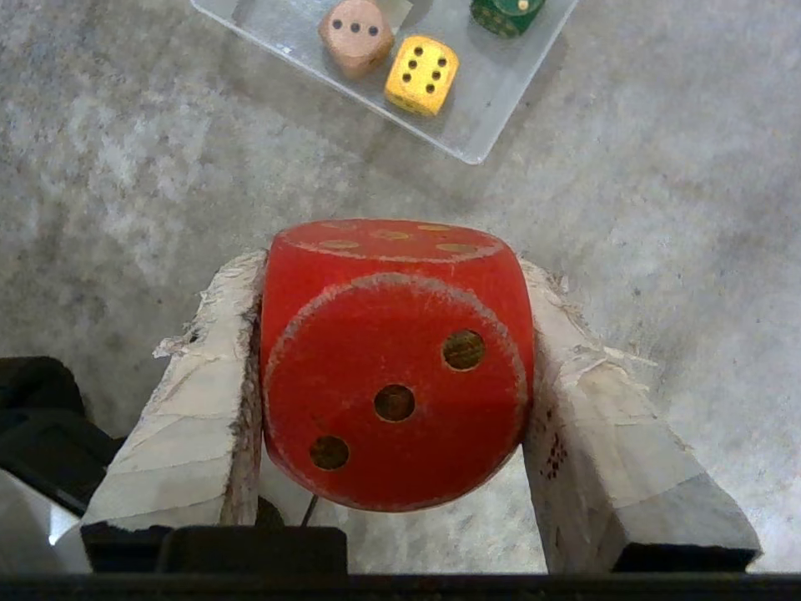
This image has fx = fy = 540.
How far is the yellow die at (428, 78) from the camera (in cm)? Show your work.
Physical size ≈ 5.1 cm
Edge pixels: (393, 64), (450, 87)
Size in pixels = √((450 - 393)² + (87 - 64)²) = 61 px
Distance from the camera = focal length × physical size / size in pixels = 540 × 5.1 / 61 = 45.1 cm
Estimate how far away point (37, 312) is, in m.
0.547
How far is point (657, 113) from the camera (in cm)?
48.5
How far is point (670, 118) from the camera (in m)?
0.486
